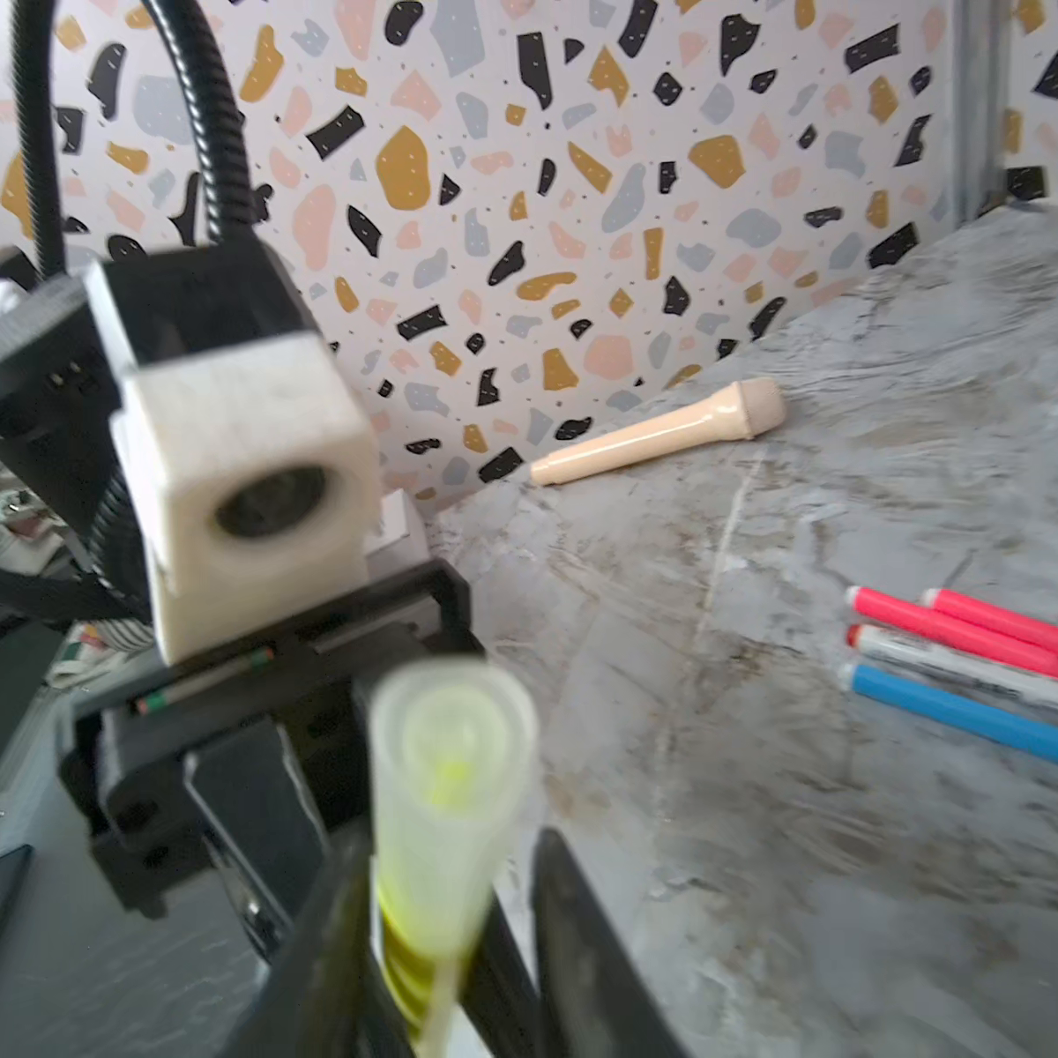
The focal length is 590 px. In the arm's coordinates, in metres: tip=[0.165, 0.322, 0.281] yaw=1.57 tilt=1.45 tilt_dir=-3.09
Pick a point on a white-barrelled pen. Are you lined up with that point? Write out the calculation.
White-barrelled pen: at (991, 677)
Where the gripper would land, going straight down: (498, 919)
Offset right in the image ≈ 0.196 m
Offset up in the image ≈ 0.162 m
Image right, in the arm's axes = (cos(yaw), sin(yaw)) = (cos(1.57), sin(1.57)) = (0.001, 1.000)
Image up, in the arm's axes = (-sin(yaw), cos(yaw)) = (-1.000, 0.001)
Move = offset right · image right + offset up · image up = 0.196 · (0.001, 1.000) + 0.162 · (-1.000, 0.001) = (-0.162, 0.196) m
Goal = tip + move = (0.165, 0.322) + (-0.162, 0.196) = (0.003, 0.518) m
Length of the move = √((-0.162)² + 0.196²) = 0.254 m
Lined up (within 0.02 m)? 0.254 ≥ 0.02, so no
